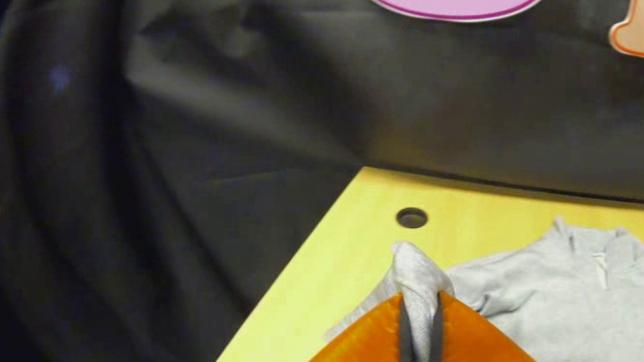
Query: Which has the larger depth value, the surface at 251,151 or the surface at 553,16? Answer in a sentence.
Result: From the camera's viewpoint, the farther of the surface at 251,151 and the surface at 553,16 is the surface at 251,151.
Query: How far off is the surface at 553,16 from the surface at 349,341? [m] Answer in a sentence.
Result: Taking depth into account, the surface at 349,341 and the surface at 553,16 are 0.45 m apart.
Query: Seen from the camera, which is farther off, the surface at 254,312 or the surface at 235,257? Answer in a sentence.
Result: In this photo, of the surface at 254,312 and the surface at 235,257, the more distant one is the surface at 235,257.
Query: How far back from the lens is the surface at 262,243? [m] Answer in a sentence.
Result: The distance between the lens and the surface at 262,243 is 0.71 m.
